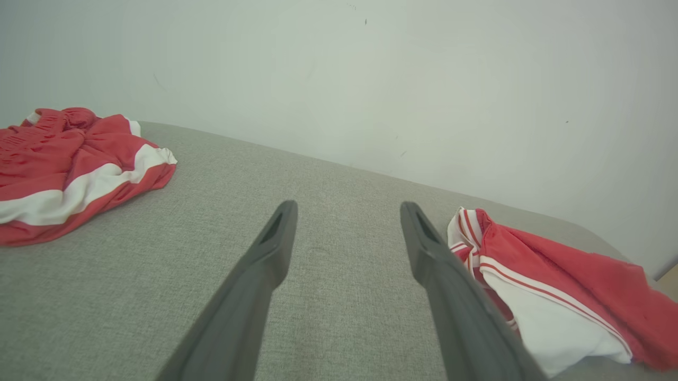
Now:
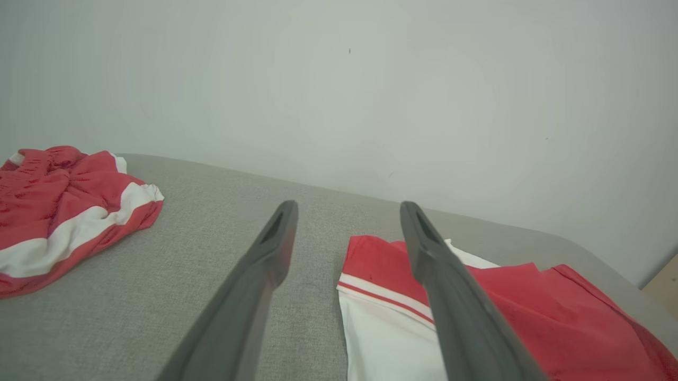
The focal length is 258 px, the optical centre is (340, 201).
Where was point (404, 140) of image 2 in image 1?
[420, 117]
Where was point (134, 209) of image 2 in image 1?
[148, 169]
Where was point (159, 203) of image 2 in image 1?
[172, 166]
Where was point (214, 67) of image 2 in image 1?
[228, 36]
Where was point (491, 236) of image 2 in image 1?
[506, 216]
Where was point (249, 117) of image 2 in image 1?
[262, 89]
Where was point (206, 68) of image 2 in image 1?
[220, 37]
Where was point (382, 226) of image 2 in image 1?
[392, 200]
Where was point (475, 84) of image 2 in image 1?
[497, 59]
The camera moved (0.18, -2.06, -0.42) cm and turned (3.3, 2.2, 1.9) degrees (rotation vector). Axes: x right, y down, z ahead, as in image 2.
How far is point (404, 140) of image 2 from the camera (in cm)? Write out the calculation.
Match in image 1: (420, 117)
Lens distortion: small
Corrected for the turn = (420, 117) rotated by (-3.3, -2.2, -1.9) degrees = (406, 132)
Disparity in y = 132 - 140 = -8 px, too small to triangulate
Depth ≈ 65.3 cm
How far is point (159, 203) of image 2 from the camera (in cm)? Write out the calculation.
Match in image 1: (172, 166)
Lens distortion: small
Corrected for the turn = (172, 166) rotated by (-3.3, -2.2, -1.9) degrees = (158, 186)
Disparity in y = 186 - 203 = -17 px
Pixels from centre = 186 - 201 = -15 px
Depth = (focal length * move down - pixels from centre * move ahead) / disparity = (258 * (-2.06) - (-15) * (-0.42)) / (-17) = (-531.48 - 6.3) / (-17) = -537.78 / (-17) = 31.6 cm
